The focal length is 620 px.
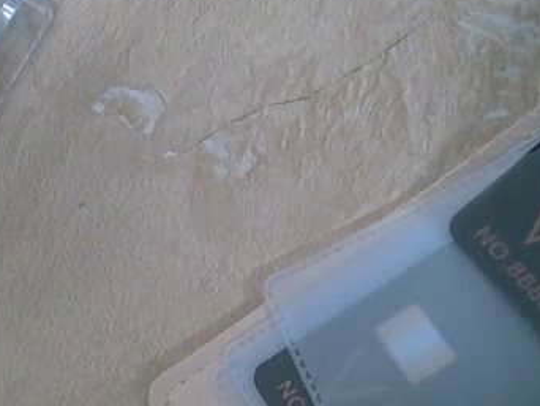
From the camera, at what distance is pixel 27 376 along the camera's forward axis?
116mm

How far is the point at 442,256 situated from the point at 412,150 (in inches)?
0.80

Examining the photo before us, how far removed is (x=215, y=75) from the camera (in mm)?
123

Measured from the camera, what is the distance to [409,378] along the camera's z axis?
0.340ft

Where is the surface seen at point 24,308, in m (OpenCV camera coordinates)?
(-0.050, 0.021, 0.119)

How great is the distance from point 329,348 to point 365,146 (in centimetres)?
3.7

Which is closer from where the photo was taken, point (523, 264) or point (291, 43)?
point (523, 264)

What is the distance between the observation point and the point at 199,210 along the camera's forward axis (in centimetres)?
11.9

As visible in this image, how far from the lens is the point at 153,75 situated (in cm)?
12.5

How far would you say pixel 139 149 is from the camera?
122 mm

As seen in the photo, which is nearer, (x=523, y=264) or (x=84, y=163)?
(x=523, y=264)

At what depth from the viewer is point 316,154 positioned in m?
0.118

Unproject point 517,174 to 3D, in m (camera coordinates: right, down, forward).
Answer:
(0.039, -0.004, 0.105)

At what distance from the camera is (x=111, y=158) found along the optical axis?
4.82 inches

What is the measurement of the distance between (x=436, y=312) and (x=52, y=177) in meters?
0.078

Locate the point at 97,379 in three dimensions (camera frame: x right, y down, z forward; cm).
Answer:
(-3.4, 3.4, 11.5)

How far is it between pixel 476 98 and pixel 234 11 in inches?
1.90

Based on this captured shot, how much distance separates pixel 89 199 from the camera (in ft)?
0.399

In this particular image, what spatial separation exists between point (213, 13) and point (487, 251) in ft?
0.224
